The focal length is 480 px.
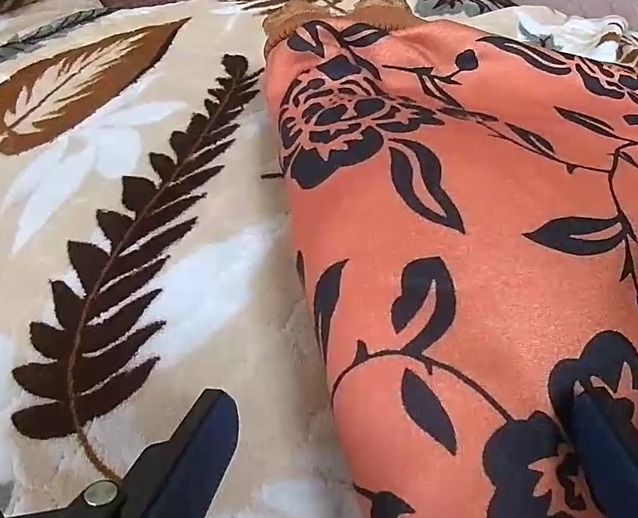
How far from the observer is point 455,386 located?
100 mm

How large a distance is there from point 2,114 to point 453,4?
13.74 inches

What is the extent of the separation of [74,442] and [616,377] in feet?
0.536

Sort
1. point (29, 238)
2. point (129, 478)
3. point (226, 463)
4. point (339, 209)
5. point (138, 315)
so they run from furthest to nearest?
point (29, 238) → point (138, 315) → point (339, 209) → point (226, 463) → point (129, 478)

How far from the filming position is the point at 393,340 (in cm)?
10.9

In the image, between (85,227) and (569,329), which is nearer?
(569,329)

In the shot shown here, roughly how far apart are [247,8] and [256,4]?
0.44 inches

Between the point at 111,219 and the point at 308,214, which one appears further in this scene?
the point at 111,219

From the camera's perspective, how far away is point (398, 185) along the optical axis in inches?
5.30

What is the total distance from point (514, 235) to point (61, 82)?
28.7cm

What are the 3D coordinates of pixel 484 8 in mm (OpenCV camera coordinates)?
(132, -215, 350)

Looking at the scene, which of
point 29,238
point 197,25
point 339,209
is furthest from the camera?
point 197,25

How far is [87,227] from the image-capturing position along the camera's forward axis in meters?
0.191

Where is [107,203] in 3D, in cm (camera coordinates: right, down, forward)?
(-9.6, -2.4, 19.9)

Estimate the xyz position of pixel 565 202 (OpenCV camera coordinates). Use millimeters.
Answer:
(74, -18, 131)

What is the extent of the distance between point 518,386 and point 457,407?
1.6 centimetres

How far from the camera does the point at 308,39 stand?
0.198 meters

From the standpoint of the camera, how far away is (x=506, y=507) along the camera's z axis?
82 mm

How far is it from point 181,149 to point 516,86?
16.0 centimetres

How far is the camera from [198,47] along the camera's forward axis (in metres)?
0.287

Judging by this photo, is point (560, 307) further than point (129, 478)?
Yes

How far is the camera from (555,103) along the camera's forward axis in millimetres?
188

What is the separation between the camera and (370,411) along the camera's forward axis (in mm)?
104
